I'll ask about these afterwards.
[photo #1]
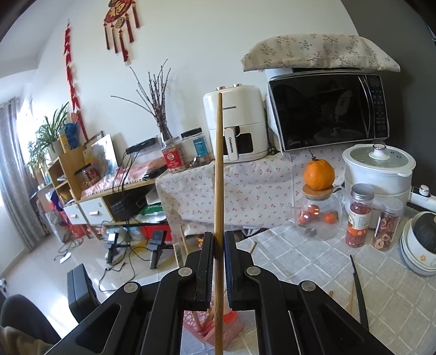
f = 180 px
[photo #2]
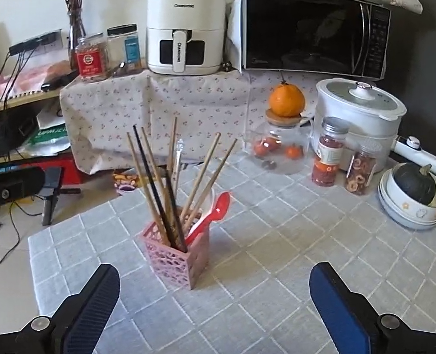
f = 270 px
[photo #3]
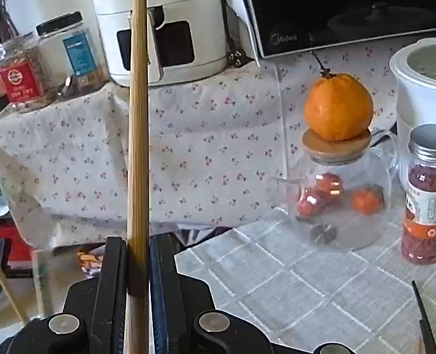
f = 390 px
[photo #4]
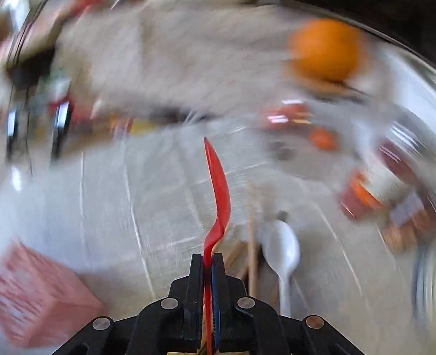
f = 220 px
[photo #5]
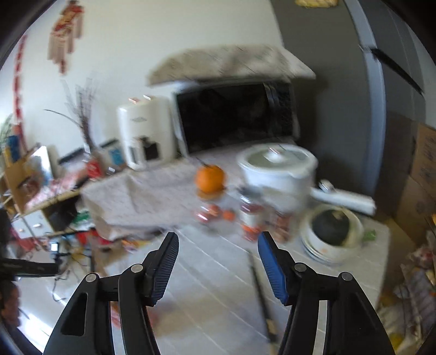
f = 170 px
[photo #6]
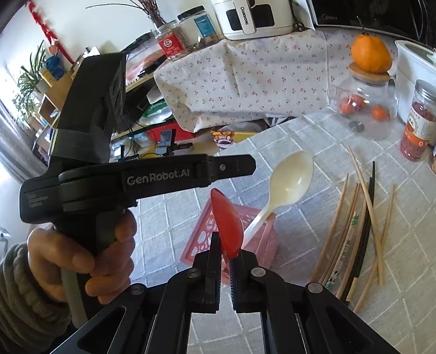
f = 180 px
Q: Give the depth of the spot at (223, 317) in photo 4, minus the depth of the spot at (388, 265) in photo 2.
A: -0.326 meters.
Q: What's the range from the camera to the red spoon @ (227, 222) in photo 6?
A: 0.120 meters.
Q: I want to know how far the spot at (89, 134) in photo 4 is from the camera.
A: 0.740 meters.
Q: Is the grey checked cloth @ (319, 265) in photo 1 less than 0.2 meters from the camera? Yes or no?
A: No.
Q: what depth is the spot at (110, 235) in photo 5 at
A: 0.713 meters.
